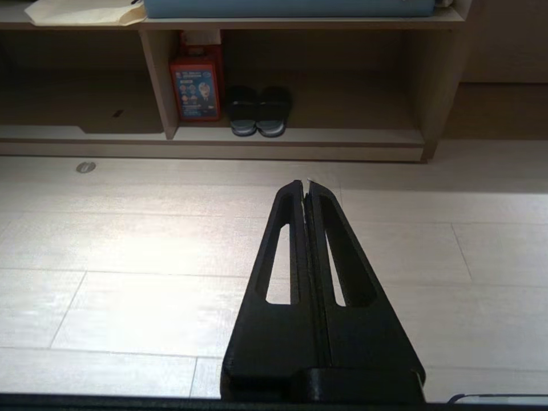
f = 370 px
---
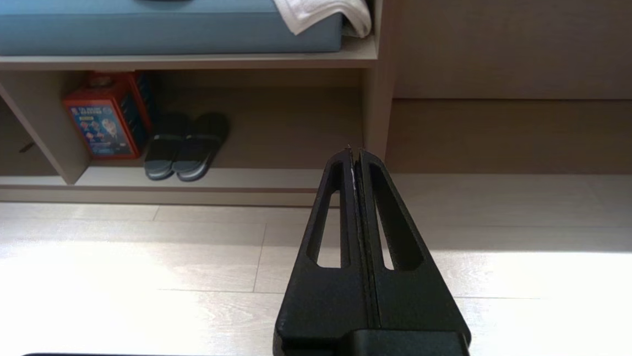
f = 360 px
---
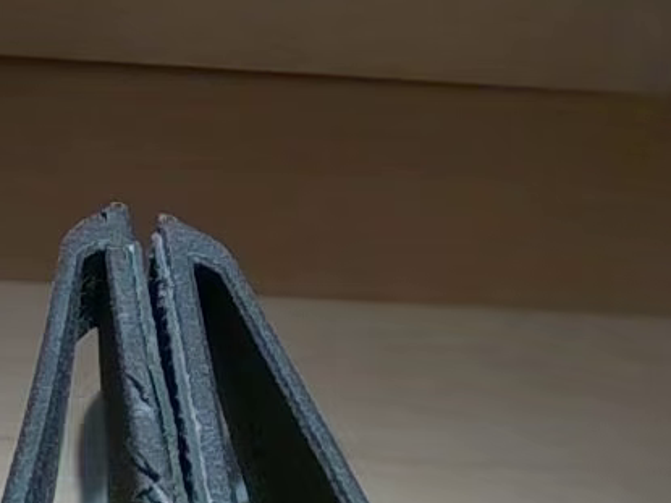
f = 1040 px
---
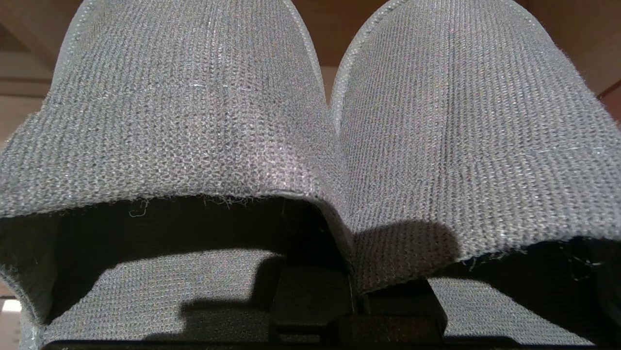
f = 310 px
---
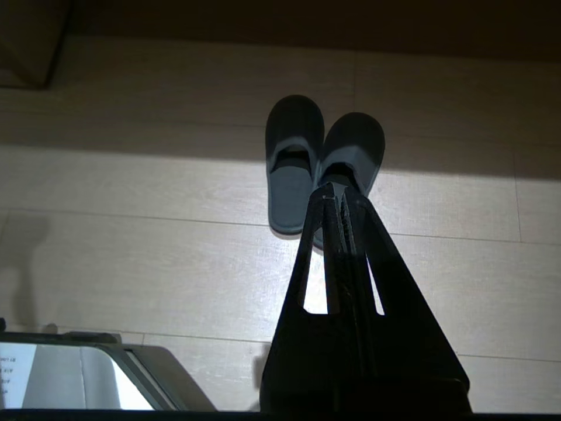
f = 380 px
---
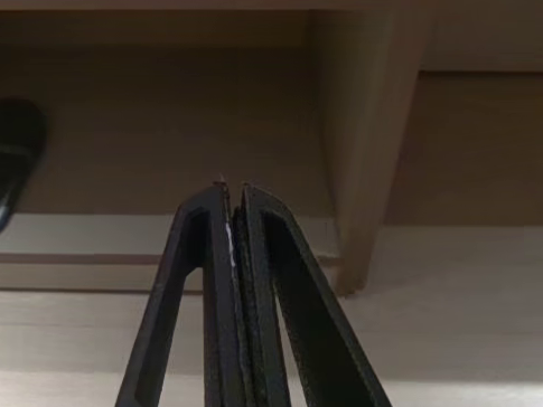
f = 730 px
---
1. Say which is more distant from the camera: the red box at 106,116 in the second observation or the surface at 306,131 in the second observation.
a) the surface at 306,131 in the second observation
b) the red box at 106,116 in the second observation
a
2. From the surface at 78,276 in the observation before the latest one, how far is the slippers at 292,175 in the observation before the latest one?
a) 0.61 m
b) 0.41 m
b
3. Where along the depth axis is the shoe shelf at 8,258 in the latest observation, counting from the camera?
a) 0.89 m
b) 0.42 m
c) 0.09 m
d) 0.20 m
a
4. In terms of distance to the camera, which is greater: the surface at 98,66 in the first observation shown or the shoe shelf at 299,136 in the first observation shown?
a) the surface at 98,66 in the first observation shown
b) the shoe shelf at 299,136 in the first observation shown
a
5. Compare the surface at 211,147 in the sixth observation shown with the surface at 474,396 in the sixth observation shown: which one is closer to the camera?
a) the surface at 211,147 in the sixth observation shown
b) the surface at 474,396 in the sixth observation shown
b
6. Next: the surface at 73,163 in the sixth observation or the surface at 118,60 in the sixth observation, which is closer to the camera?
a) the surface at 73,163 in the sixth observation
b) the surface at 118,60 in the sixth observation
a
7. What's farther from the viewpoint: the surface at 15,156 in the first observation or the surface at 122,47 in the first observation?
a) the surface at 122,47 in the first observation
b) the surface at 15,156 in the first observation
a
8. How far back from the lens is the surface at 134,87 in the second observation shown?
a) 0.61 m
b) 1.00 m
b
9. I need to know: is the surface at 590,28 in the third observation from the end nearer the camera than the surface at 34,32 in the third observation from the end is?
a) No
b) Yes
a
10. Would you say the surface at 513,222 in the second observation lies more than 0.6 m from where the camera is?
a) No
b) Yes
b
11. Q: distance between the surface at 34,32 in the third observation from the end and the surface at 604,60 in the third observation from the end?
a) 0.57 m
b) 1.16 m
b
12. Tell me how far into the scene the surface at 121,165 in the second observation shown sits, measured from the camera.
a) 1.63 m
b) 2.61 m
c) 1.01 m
c
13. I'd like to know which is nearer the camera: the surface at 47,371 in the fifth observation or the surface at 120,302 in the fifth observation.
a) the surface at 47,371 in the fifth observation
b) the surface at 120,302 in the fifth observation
a
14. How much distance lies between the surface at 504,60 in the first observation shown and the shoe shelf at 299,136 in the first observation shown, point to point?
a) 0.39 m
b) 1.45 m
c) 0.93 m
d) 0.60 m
c
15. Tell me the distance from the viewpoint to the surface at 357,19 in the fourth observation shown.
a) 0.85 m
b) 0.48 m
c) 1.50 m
a
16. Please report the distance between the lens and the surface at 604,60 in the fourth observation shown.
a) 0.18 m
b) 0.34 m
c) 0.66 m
c
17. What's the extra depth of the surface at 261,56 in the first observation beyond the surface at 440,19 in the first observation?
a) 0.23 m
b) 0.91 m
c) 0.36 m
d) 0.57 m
d
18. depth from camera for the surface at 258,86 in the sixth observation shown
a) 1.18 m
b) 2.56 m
a
